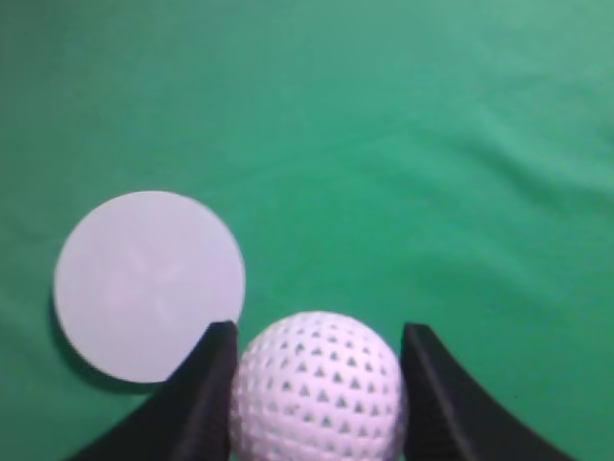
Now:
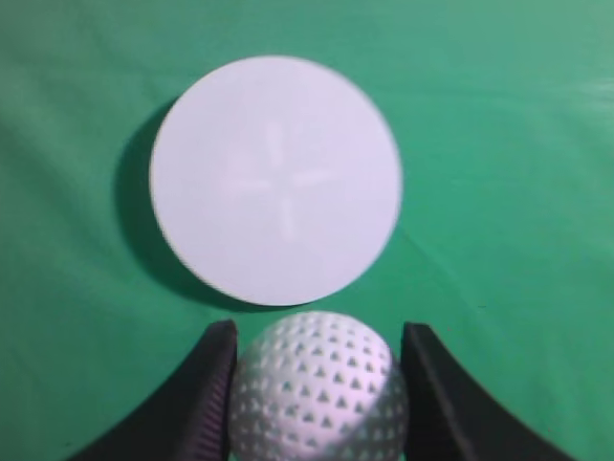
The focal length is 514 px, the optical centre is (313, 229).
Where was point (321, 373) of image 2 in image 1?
moved
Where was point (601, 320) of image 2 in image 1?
[425, 306]
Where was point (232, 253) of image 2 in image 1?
[119, 350]
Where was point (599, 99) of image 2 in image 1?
[365, 128]
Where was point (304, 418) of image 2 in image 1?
moved
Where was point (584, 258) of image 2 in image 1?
[393, 259]
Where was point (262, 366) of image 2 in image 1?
moved
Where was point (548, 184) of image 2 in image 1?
[346, 211]
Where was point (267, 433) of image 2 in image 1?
moved
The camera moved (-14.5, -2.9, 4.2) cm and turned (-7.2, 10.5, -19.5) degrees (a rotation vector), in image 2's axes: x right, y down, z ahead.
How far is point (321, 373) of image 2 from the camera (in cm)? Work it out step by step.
In image 1: it moved, so can't triangulate
Depth: about 9.8 cm
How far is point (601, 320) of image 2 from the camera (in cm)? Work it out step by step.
In image 1: (425, 306)
Lens distortion: small
Corrected for the turn = (425, 306) rotated by (7.2, -10.5, 19.5) degrees = (310, 257)
Parallax in x = 310 - 601 = -291 px
Pixels from centre = 310 - 313 = -3 px
Depth = (focal length * move right - pixels from centre * move ahead) / parallax = (514 * (-14.5) - (-3) * 4.2) / (-291) = (-7453 - (-12.6)) / (-291) = -7440.4 / (-291) = 25.6 cm
